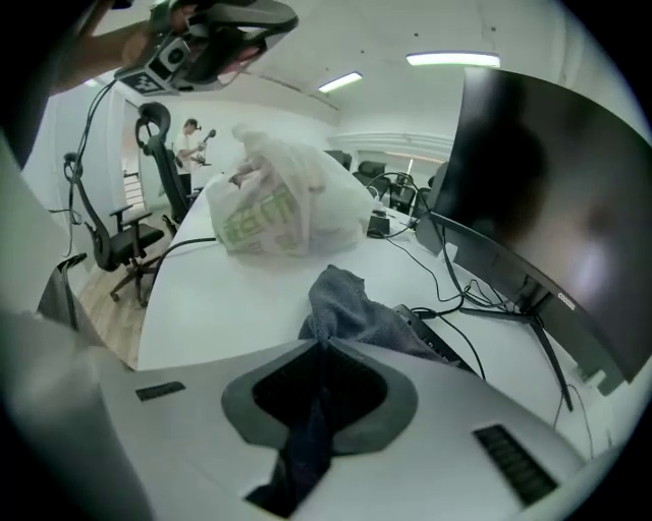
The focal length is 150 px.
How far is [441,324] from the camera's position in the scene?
0.179m

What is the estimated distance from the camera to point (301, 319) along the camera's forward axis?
0.157m

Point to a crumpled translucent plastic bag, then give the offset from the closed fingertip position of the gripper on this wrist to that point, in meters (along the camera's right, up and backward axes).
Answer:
(290, 204), offset (-0.042, 0.136, -0.094)

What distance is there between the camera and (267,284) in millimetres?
192

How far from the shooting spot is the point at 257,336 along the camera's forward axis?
5.12 inches

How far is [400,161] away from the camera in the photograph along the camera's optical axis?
290.3cm

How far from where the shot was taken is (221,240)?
0.216m

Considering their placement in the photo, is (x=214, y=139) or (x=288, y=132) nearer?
(x=214, y=139)

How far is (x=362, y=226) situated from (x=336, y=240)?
0.280 ft

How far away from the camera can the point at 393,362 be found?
2.61 inches

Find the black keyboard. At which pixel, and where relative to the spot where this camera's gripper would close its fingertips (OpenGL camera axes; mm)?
(438,343), offset (117, -25, -16)

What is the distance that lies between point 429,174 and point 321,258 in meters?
3.605

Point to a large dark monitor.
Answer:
[550, 193]

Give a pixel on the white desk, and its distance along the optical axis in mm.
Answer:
(220, 295), 158 mm

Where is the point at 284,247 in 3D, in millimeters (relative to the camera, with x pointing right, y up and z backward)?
(-66, 26, -235)

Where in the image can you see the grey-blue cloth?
(346, 303)

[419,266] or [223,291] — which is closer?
[223,291]

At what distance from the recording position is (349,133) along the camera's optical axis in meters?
3.151

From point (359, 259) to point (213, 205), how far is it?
262mm

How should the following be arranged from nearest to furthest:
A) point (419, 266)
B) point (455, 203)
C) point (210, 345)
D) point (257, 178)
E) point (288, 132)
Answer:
1. point (210, 345)
2. point (257, 178)
3. point (455, 203)
4. point (419, 266)
5. point (288, 132)

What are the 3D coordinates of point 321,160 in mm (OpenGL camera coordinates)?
(-8, 162, -211)

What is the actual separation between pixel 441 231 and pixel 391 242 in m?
0.140
